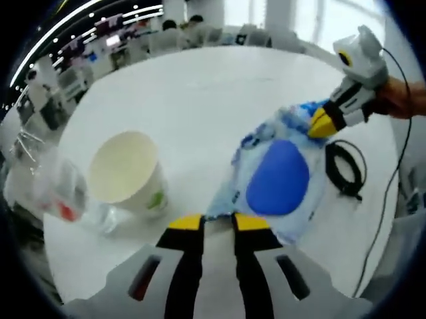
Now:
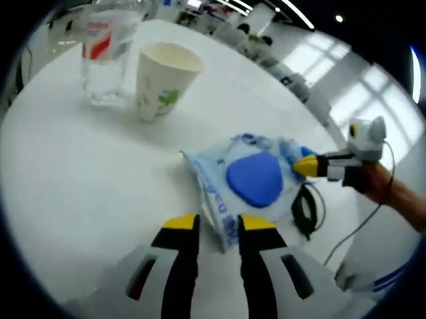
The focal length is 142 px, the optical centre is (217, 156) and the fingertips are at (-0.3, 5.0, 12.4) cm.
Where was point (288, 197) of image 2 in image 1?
[319, 171]
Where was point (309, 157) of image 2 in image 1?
[317, 113]
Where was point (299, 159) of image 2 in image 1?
[310, 122]
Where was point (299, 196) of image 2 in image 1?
[329, 160]
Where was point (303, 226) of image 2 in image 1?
[350, 189]
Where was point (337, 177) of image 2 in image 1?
[358, 121]
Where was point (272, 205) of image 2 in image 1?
[305, 195]
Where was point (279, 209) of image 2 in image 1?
[313, 193]
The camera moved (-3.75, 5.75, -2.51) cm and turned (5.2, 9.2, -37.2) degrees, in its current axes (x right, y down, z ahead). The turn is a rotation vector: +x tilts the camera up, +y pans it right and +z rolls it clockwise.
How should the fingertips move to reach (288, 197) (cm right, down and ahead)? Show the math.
Same point in image 1: (319, 171)
Lens distortion: too large to triangulate
Estimated depth ≈ 20.0 cm
Right of the camera ≈ 11.3 cm
Down from the camera ≈ 6.5 cm
From the fingertips = (right, down, depth) − fingertips = (11.3, 6.5, 20.0) − (-0.3, 5.0, 12.4) = (11.6, 1.5, 7.6) cm
If I closed now, would that point be between the fingertips? no
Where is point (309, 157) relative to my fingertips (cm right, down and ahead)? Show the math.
Same point in image 1: (317, 113)
Lens distortion: too large to triangulate
Estimated depth ≈ 21.7 cm
Right of the camera ≈ 16.4 cm
Down from the camera ≈ 0.1 cm
From the fingertips = (right, down, depth) − fingertips = (16.4, 0.1, 21.7) − (-0.3, 5.0, 12.4) = (16.7, -4.9, 9.3) cm
If I closed now, would that point be between the fingertips? no
